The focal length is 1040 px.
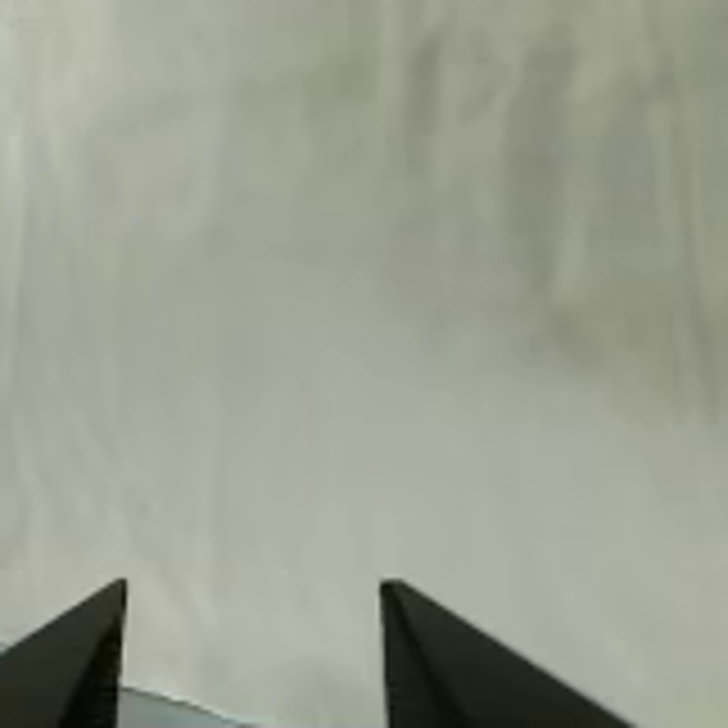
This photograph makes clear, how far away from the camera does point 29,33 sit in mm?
283

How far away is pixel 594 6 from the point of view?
0.185 metres

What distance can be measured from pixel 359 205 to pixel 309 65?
0.104ft

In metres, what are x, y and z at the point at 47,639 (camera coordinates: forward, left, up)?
(0.156, 0.049, -0.043)

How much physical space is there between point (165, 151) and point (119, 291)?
0.047 m

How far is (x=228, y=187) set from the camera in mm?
251

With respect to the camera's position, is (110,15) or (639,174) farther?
(110,15)

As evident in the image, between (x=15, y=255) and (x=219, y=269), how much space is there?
0.092 m

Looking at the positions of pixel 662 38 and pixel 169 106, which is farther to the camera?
pixel 169 106

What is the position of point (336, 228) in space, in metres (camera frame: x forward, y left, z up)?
(0.233, 0.006, 0.030)

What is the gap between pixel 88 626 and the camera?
16.2 cm

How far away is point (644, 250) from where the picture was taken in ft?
0.628

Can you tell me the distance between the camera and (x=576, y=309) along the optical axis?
0.203 m

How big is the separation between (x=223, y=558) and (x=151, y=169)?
0.109 m

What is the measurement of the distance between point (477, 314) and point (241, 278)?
6.7cm

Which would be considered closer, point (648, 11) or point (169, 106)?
point (648, 11)

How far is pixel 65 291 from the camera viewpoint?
12.02 inches

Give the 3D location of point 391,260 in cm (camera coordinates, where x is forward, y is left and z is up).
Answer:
(22.7, -0.6, 2.2)

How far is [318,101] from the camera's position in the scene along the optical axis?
227 mm

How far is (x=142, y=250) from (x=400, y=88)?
9.6cm

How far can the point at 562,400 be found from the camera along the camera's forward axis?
209 mm
